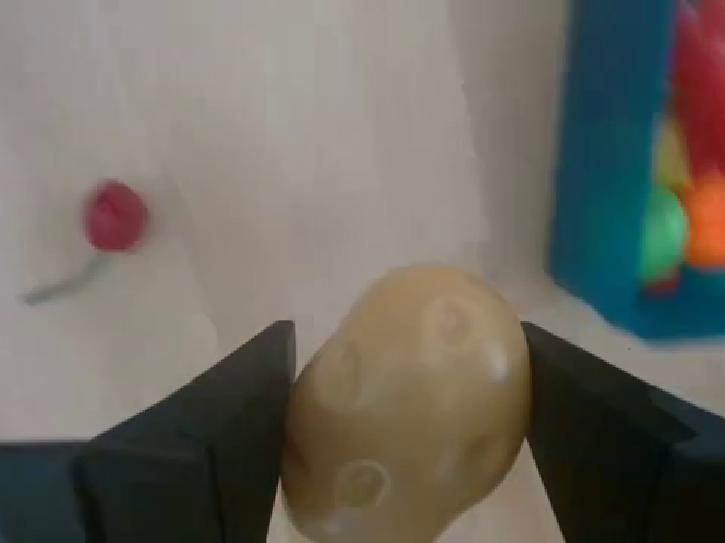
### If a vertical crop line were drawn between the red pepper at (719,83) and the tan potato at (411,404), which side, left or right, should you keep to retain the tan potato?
left

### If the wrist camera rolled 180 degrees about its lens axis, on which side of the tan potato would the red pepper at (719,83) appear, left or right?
left

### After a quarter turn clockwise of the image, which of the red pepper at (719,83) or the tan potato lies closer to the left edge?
the tan potato

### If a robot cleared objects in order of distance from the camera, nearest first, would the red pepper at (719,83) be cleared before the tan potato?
no

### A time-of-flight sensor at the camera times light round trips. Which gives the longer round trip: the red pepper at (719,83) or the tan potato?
the red pepper

